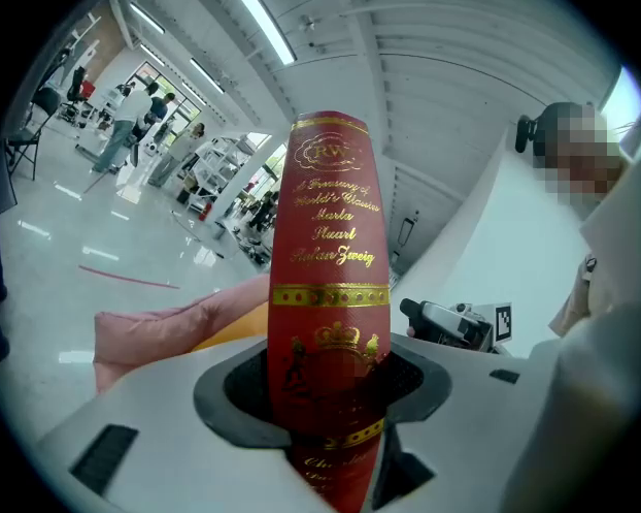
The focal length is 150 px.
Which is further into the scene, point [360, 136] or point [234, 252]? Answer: Point [234, 252] sits farther back.
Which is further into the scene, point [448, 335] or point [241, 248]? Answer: Point [241, 248] sits farther back.
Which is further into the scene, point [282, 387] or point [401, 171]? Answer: Point [401, 171] sits farther back.
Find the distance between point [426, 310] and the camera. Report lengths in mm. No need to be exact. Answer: It's roughly 174 millimeters from the lens.
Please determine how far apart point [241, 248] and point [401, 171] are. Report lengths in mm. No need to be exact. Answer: Just about 2949 millimeters.
